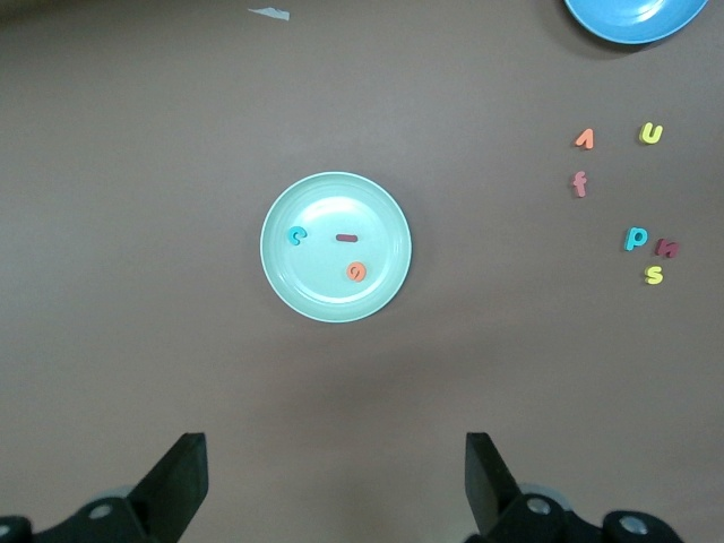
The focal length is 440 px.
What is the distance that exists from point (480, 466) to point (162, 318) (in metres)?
0.578

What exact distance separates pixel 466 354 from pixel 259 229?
1.096ft

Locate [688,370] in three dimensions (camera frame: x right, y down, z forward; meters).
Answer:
(0.455, 0.132, 0.612)

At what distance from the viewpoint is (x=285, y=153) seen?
57.9 cm

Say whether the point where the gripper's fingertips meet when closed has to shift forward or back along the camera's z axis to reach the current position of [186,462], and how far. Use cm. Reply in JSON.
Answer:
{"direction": "back", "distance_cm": 3.2}

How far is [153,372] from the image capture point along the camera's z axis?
2.043 ft

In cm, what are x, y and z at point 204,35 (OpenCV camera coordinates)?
(-20.8, -31.1, 56.0)

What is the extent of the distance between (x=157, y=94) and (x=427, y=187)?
1.228 feet

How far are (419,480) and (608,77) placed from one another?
0.608 metres

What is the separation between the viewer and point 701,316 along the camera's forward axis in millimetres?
601

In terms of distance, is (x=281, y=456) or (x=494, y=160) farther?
(x=281, y=456)

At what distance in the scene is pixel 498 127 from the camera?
0.571 metres

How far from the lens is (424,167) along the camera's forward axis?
0.580 metres

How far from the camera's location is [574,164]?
57.6 centimetres

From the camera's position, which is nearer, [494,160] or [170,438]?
[494,160]

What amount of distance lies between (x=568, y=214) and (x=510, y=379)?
24.1 cm

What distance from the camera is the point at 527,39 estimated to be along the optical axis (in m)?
0.556

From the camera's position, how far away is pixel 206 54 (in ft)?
1.847

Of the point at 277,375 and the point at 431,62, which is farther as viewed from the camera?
the point at 277,375

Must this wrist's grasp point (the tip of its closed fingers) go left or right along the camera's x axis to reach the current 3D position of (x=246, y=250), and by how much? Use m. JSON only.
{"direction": "left", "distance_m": 0.152}

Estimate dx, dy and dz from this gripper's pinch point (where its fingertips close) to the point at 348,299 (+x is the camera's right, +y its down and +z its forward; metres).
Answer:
(-0.012, -0.032, 0.432)

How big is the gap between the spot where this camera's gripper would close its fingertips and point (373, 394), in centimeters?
47.0

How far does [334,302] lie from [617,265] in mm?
389

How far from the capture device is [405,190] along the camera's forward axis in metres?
0.584

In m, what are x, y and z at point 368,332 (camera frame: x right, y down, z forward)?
(0.004, 0.077, 0.610)
